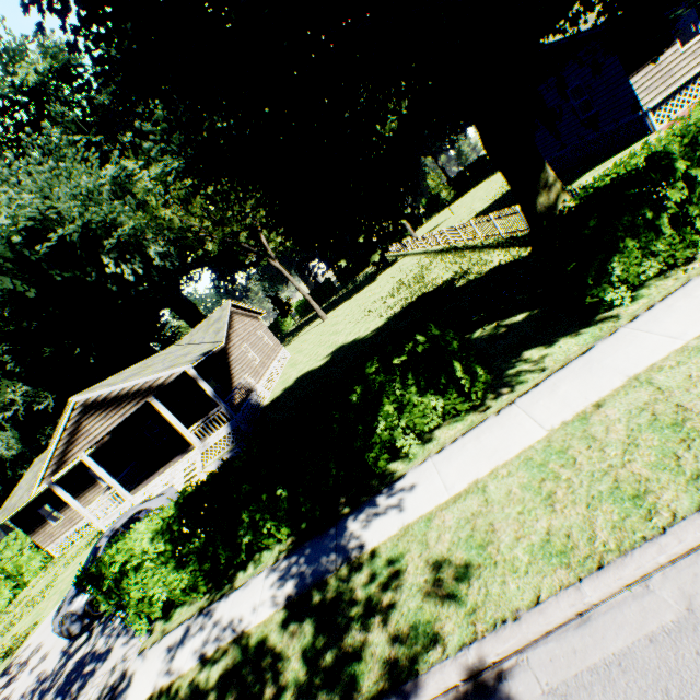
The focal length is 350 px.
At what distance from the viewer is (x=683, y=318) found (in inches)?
208

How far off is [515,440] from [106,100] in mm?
46932

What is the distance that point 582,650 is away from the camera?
3.09 m

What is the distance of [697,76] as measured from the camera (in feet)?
46.3

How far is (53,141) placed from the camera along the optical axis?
3111 centimetres

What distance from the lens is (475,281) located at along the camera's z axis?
45.8ft

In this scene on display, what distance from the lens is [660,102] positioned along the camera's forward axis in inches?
563

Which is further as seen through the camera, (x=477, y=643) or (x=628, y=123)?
(x=628, y=123)

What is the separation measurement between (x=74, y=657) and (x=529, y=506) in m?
13.0

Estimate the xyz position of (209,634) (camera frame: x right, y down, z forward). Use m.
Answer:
(-2.61, 5.29, 6.50)

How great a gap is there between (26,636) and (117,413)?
921 centimetres

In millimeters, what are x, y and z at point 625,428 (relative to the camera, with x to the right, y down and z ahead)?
(3475, 988, 4422)

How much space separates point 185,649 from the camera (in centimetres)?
662

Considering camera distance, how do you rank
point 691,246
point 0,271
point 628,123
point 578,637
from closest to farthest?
point 578,637
point 691,246
point 628,123
point 0,271

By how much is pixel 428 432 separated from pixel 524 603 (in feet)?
12.9

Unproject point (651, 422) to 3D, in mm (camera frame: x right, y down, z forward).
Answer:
(3666, 885, 4258)

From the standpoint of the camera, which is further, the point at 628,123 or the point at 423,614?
the point at 628,123

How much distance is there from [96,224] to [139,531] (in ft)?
98.5

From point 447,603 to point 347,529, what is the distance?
2608 millimetres

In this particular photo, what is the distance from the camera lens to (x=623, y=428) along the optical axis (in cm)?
443

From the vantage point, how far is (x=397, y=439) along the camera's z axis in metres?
6.96

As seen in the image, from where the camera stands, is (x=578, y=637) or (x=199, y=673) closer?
(x=578, y=637)

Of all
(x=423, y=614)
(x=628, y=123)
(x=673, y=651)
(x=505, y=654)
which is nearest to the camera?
(x=673, y=651)
